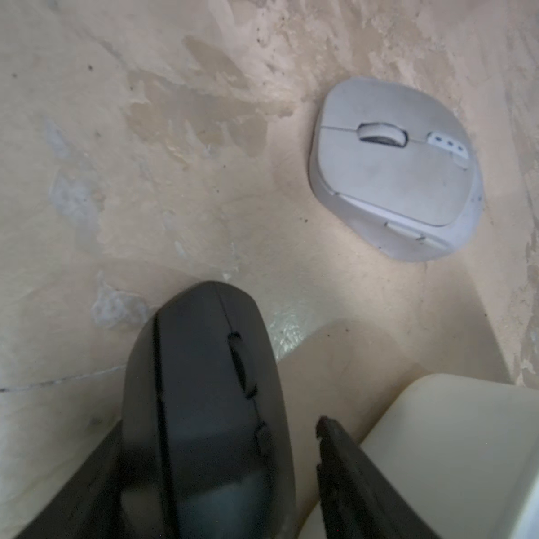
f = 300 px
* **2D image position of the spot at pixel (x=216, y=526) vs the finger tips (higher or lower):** lower
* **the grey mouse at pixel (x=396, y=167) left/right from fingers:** 6.6 cm right
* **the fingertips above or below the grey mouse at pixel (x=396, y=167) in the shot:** below
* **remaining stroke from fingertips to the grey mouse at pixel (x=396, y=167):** 6.4 cm
